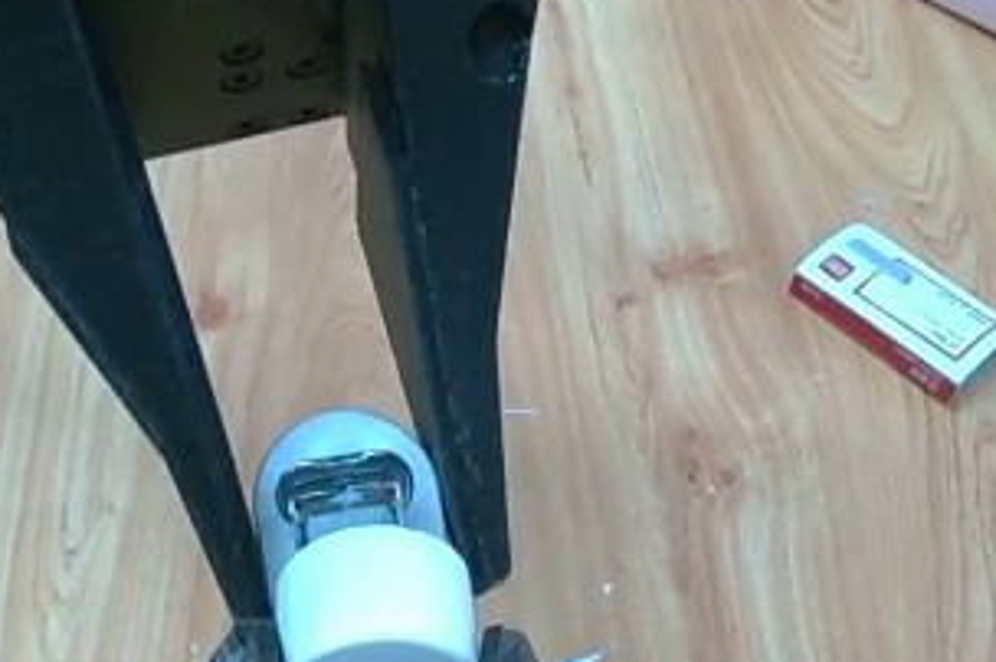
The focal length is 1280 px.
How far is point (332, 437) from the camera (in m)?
0.176
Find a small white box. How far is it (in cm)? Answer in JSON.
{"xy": [905, 312], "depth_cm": 42.9}
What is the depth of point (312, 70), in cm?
19.1
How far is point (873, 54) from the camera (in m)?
0.534
